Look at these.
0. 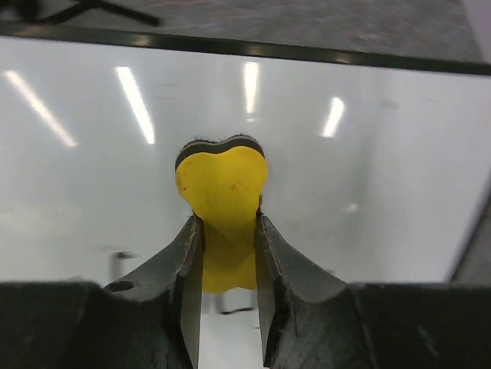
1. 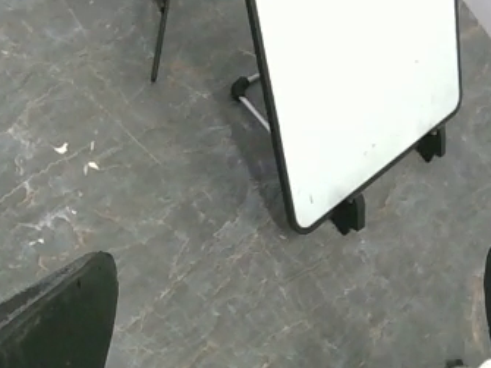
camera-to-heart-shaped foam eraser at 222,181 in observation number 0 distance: 132 mm.
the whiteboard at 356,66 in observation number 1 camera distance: 511 mm.
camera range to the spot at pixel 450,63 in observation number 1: 630 mm.
